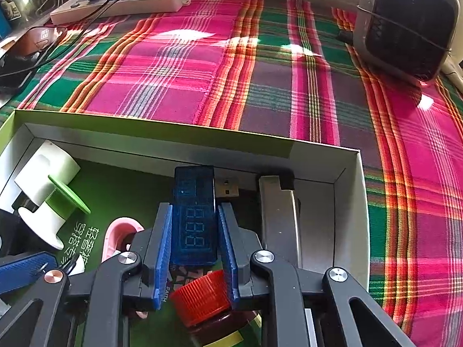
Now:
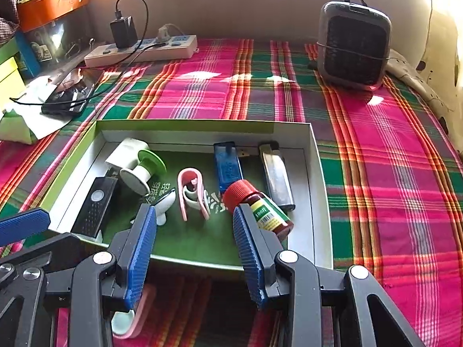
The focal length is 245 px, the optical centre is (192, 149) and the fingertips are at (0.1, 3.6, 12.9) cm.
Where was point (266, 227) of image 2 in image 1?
out of view
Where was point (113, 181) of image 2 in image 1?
[15, 222]
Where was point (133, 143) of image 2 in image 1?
[52, 153]
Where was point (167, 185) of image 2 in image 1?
[94, 231]
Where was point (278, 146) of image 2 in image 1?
[293, 181]
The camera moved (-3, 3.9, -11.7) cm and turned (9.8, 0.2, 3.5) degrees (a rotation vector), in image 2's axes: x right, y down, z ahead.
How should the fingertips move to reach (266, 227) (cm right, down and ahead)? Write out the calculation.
Same point in image 1: out of view, so can't triangulate
Depth ~ 16.0 cm
Right of the camera ~ 5.2 cm
Down from the camera ~ 5.4 cm
Offset = (right, down, depth) - fingertips = (5.2, 5.4, 16.0) - (0.1, 3.6, 12.9) = (5.1, 1.8, 3.1) cm
Would the fingertips close on that exact spot? no
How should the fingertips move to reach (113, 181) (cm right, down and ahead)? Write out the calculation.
Same point in image 1: (15, 222)
Lens distortion: too large to triangulate
Depth ~ 22.1 cm
Right of the camera ~ -7.4 cm
Down from the camera ~ 3.1 cm
Offset = (right, down, depth) - fingertips = (-7.4, 3.1, 22.1) - (0.1, 3.6, 12.9) = (-7.5, -0.5, 9.2) cm
Would the fingertips close on that exact spot? no
